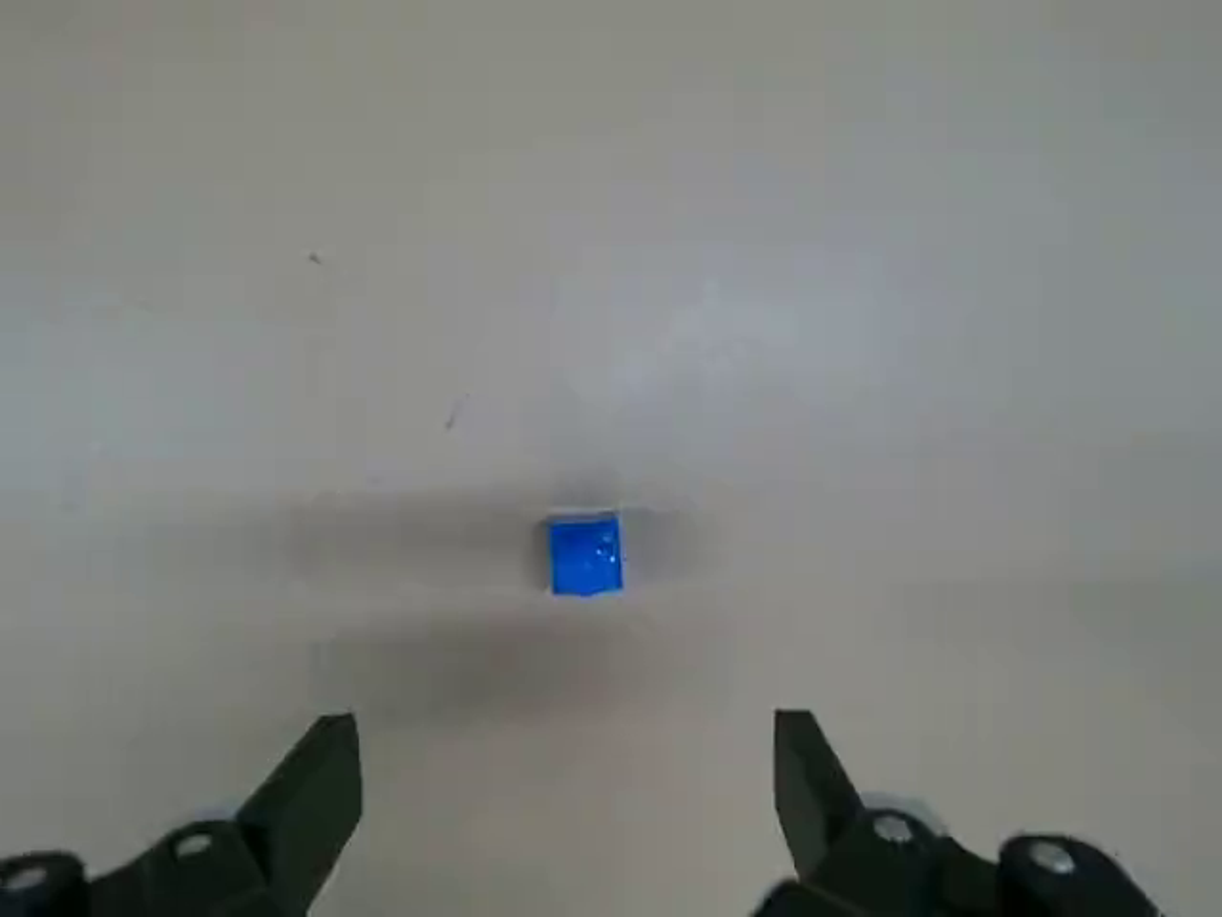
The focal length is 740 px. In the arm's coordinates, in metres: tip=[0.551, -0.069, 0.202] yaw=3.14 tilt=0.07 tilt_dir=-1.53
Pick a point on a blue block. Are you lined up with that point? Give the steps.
Blue block: pixel (583, 543)
Where the gripper would land: (596, 572)
Offset right in the picture: about -0.006 m
Offset up in the picture: about 0.012 m
Picture right, in the arm's axes = (cos(yaw), sin(yaw)) = (cos(3.14), sin(3.14)) = (-1.000, 0.002)
Picture up, in the arm's axes = (-sin(yaw), cos(yaw)) = (-0.002, -1.000)
Move = offset right * picture right + offset up * picture up = -0.006 * (-1.000, 0.002) + 0.012 * (-0.002, -1.000) = (0.006, -0.012) m
Target = tip + move = (0.551, -0.069) + (0.006, -0.012) = (0.557, -0.081) m
Length of the move = sqrt(0.006^2 + (-0.012)^2) = 0.013 m
Lined up (within 0.02 m)? 0.013 < 0.02, so yes
